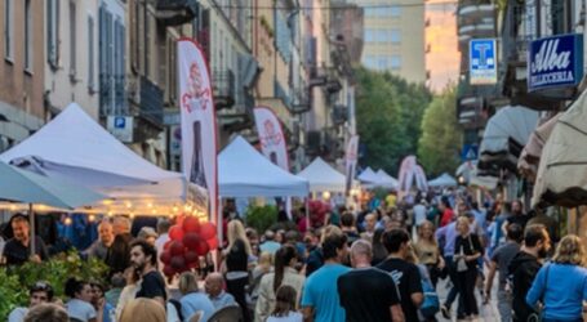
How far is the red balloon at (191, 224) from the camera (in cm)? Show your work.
Edges: (182, 224), (200, 224)
Real span ≈ 20.8 cm
Span in pixels = 200 - 182 = 18 px
Focal length ≈ 1740 px
Depth = focal length · real span / span in pixels = 1740 · 20.8 / 18 = 2010.7 cm
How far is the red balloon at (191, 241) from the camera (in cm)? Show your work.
Edges: (182, 240), (201, 240)
Real span ≈ 20.9 cm
Span in pixels = 201 - 182 = 19 px
Depth = focal length · real span / span in pixels = 1740 · 20.9 / 19 = 1914.0 cm
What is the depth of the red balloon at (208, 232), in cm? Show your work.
Edges: (207, 221), (207, 240)
Real span ≈ 21.7 cm
Span in pixels = 240 - 221 = 19 px
Depth = focal length · real span / span in pixels = 1740 · 21.7 / 19 = 1987.3 cm
